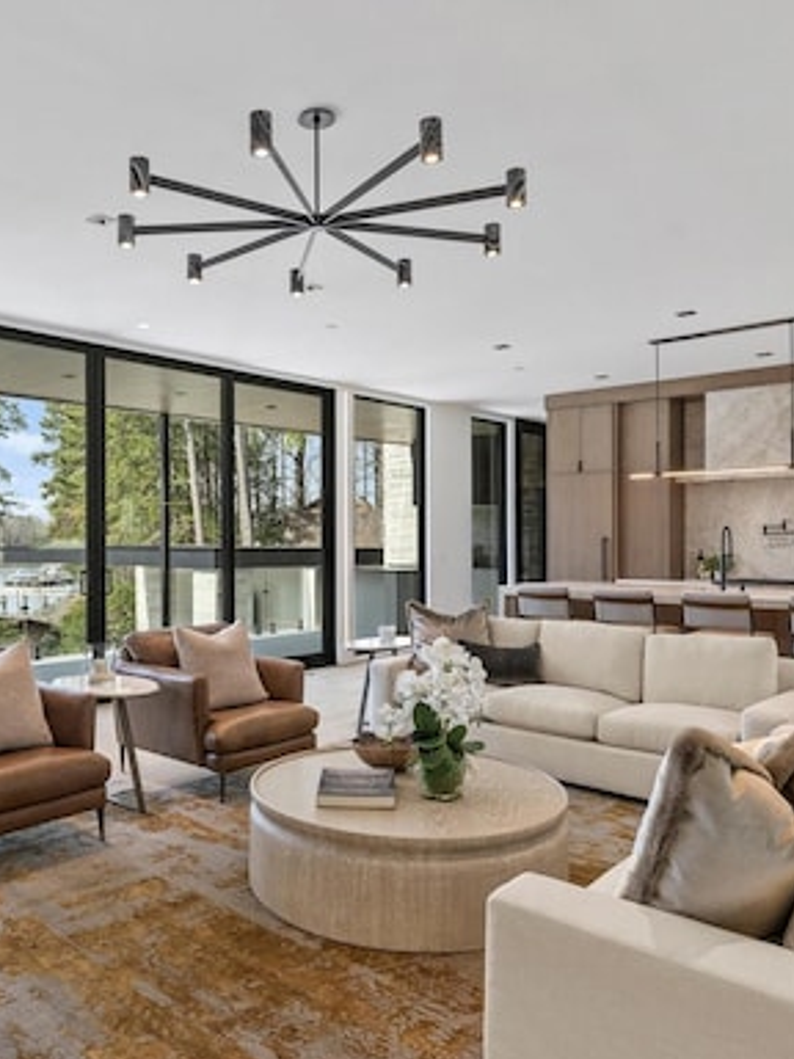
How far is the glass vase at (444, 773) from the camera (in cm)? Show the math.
Edge pixels: (443, 744), (443, 802)
True span ≈ 20.6 cm
Span in pixels = 802 - 744 = 58 px
Focal length ≈ 900 px
Distance from the camera = focal length · true span / span in pixels = 900 · 20.6 / 58 = 319.7 cm
